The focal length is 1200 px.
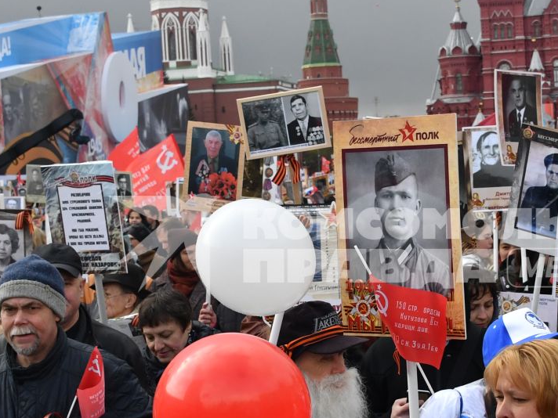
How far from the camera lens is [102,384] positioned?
4310 mm

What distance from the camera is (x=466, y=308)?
231 inches

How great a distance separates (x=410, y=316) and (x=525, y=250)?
105 inches

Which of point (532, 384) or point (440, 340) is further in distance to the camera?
point (440, 340)

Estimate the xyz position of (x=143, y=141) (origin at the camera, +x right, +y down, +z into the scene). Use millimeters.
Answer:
(-4977, -2494, 45436)

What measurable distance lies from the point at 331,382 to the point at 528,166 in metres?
1.59

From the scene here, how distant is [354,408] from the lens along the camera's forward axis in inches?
182

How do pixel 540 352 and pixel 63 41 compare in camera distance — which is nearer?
pixel 540 352

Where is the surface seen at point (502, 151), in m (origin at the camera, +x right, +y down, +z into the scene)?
(1.76, -0.45, 9.35)

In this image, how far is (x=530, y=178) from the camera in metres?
5.61

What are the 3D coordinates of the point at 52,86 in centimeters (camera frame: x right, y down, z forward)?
(-742, -403, 4090)

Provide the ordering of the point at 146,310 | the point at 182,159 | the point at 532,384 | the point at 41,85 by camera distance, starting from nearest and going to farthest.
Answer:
the point at 532,384 → the point at 146,310 → the point at 182,159 → the point at 41,85

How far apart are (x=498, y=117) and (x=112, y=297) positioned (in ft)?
10.3

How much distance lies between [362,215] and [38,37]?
38.0 m

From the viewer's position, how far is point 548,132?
18.1ft

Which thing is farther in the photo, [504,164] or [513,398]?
[504,164]

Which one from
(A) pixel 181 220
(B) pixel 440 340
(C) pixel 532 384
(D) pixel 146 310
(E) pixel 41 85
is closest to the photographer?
(C) pixel 532 384

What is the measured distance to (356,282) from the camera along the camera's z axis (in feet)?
16.0

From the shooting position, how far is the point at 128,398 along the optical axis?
14.6 ft

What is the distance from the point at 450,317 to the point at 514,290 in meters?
2.47

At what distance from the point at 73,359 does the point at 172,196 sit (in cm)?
1285

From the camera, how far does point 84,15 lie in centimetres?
4221

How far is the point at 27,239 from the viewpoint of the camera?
9.36 metres
